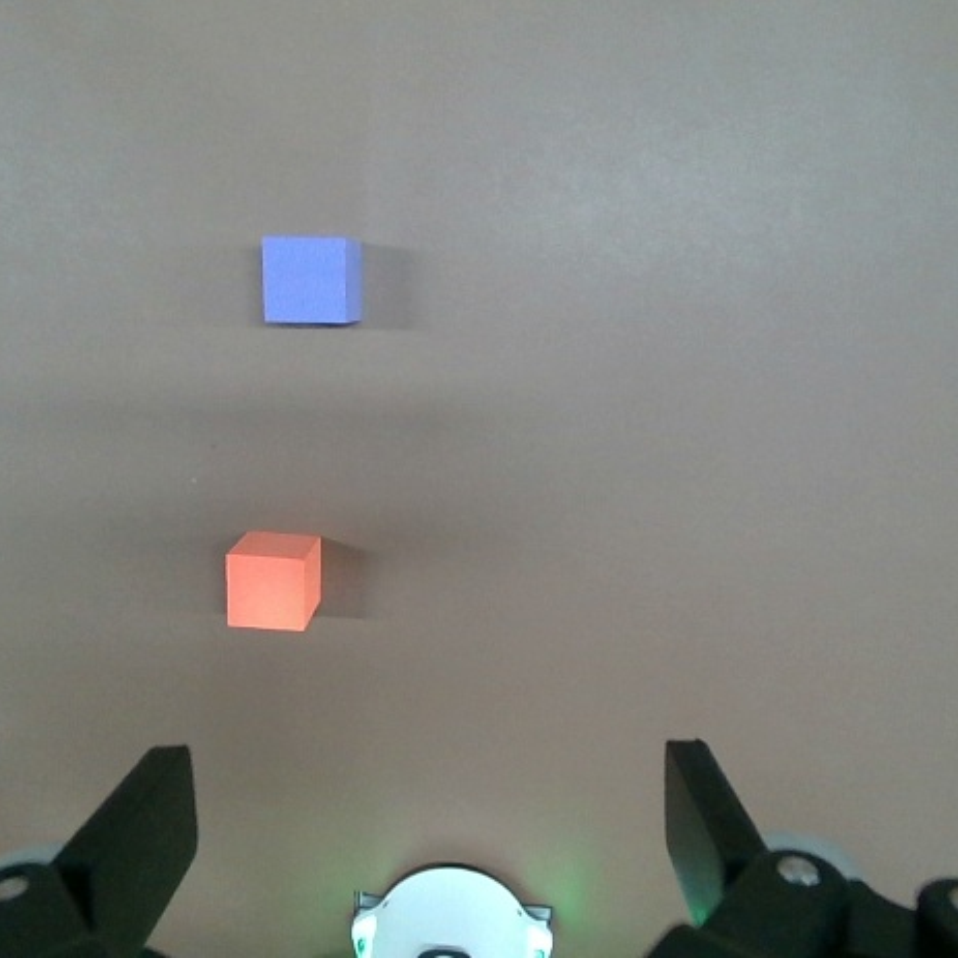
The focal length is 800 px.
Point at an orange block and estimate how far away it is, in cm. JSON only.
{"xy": [274, 570], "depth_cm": 62.1}
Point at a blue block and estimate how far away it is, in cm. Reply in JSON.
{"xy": [309, 274], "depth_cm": 56.7}
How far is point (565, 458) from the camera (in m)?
0.65
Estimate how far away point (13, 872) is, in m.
0.11
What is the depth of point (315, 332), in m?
0.63
